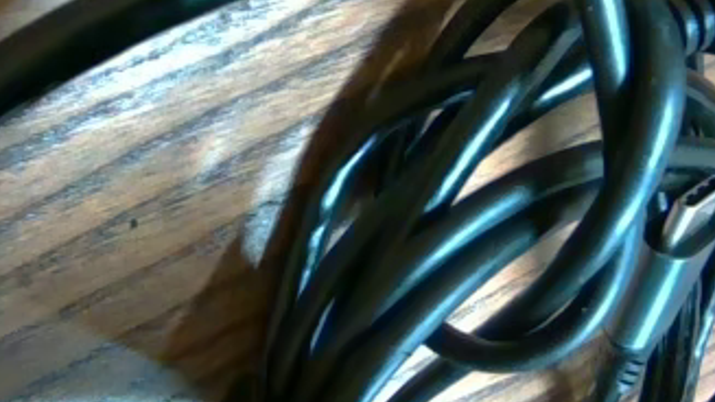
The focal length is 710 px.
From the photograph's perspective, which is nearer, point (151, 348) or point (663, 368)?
point (151, 348)

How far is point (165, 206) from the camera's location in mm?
82

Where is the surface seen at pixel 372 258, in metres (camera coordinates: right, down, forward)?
(0.002, 0.006, 0.079)

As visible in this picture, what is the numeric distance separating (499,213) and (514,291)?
0.148ft

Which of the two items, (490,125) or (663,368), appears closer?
(490,125)

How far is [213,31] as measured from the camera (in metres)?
0.075

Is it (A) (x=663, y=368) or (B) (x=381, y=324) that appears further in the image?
(A) (x=663, y=368)

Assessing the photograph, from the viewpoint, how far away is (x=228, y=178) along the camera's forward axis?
84mm

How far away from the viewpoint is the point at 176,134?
78 millimetres

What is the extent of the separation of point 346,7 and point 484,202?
28mm

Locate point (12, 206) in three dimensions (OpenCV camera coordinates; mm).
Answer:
(-36, 1, 72)

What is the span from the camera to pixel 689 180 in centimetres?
9.4

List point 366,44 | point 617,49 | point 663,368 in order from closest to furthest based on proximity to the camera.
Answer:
point 617,49 → point 366,44 → point 663,368

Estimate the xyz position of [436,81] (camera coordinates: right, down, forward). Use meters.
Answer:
(0.009, -0.014, 0.086)

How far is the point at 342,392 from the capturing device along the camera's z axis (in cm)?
7.7

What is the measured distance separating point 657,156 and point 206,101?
0.046 metres

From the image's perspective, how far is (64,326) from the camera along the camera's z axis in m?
0.082

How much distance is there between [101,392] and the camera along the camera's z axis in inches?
3.50

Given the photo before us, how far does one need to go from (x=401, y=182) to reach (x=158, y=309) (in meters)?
0.034

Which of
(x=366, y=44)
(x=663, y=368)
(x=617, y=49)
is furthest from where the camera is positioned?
(x=663, y=368)

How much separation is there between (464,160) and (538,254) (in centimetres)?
4.3

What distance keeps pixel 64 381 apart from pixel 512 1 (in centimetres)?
7.1

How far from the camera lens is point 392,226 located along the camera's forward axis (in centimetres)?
7.8
